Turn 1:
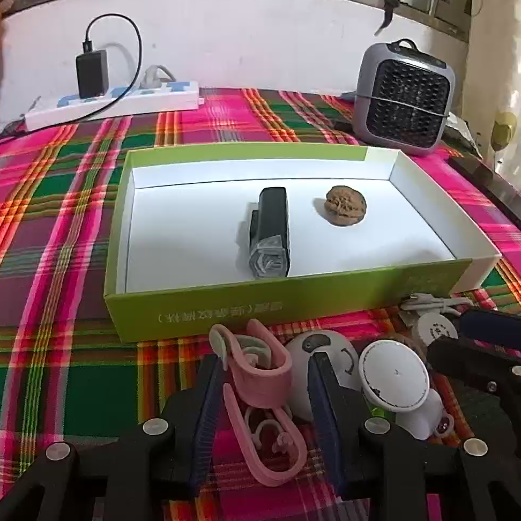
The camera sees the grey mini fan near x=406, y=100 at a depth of 320 millimeters.
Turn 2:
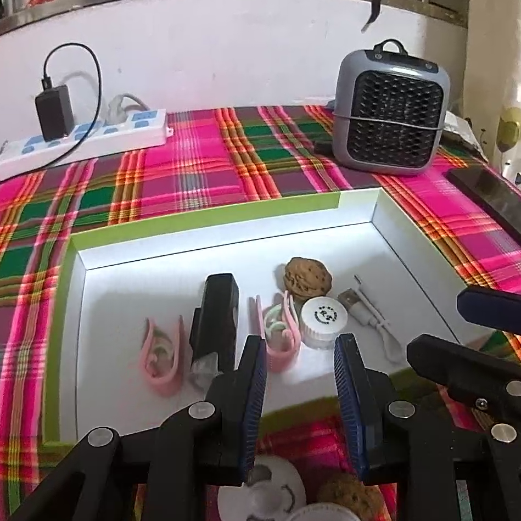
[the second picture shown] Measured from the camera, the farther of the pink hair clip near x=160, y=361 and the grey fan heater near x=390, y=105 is the grey fan heater.
